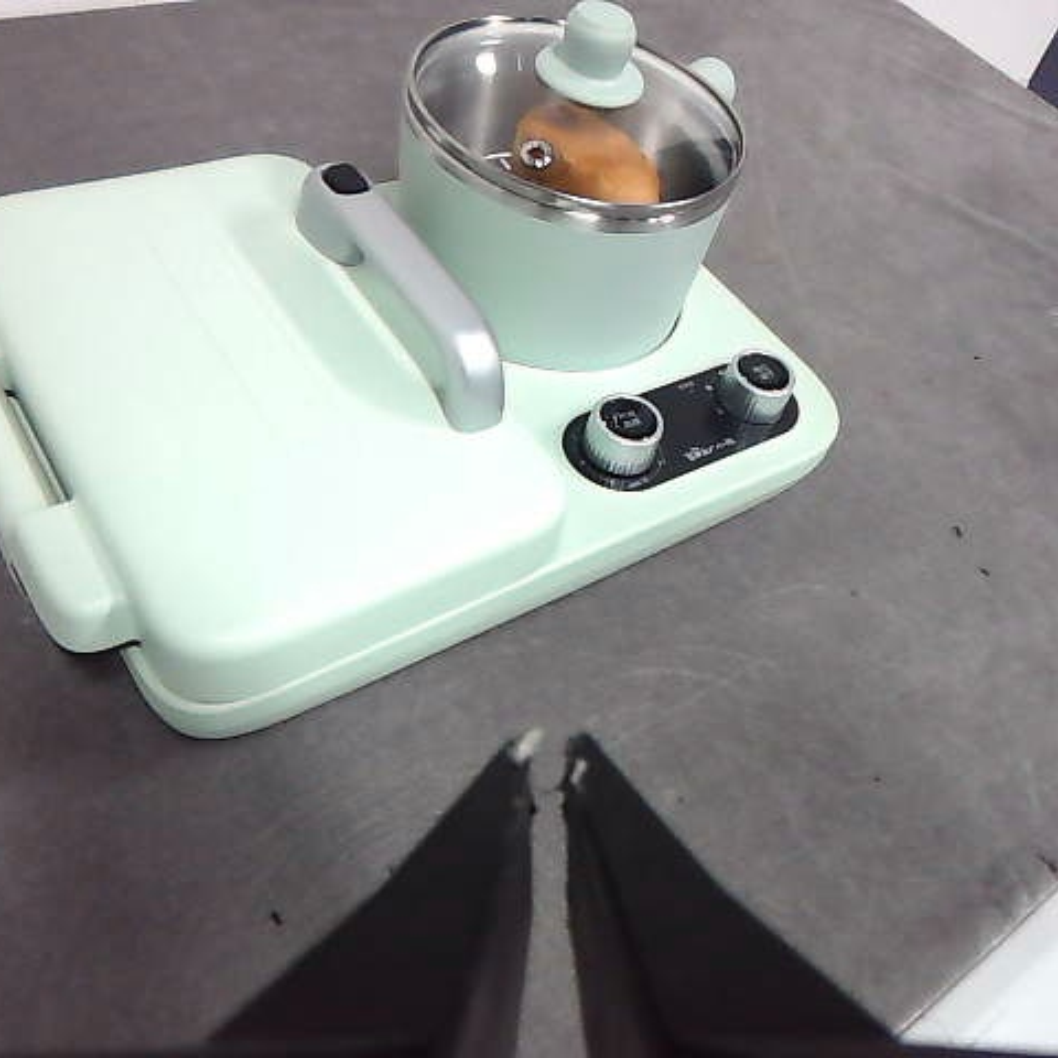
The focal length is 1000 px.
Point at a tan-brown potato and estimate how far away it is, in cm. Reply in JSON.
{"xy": [589, 150], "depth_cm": 45.0}
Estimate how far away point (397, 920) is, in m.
0.082
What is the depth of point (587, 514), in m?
0.422
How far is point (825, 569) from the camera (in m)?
0.511
